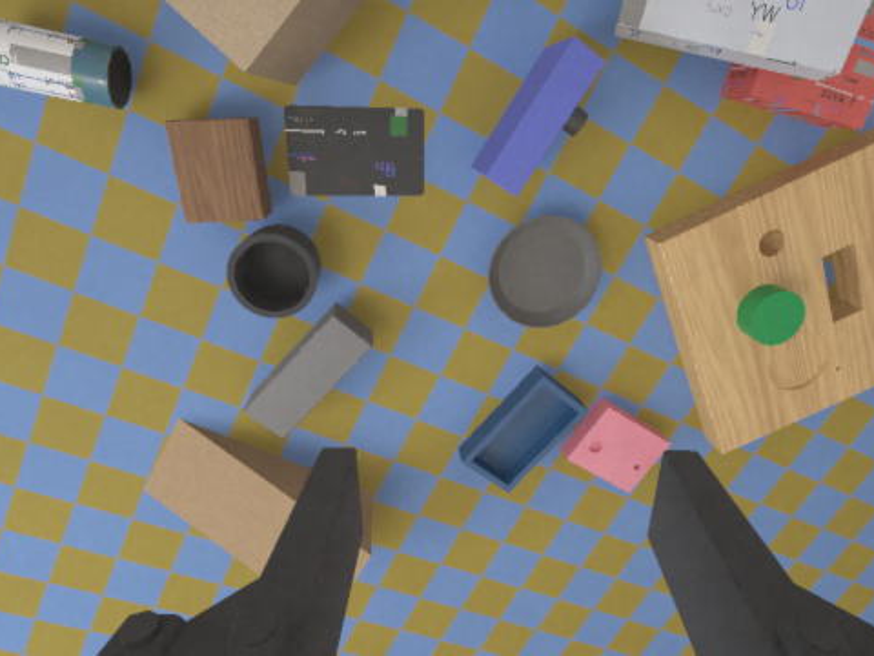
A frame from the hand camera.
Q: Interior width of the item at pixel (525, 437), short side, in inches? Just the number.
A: 1.5
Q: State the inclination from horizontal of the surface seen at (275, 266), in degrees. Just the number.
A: 0
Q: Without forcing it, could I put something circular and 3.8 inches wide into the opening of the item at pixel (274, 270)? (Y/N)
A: N
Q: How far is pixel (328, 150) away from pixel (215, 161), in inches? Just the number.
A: 2.7
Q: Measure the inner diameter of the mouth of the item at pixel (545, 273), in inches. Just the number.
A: 3.1
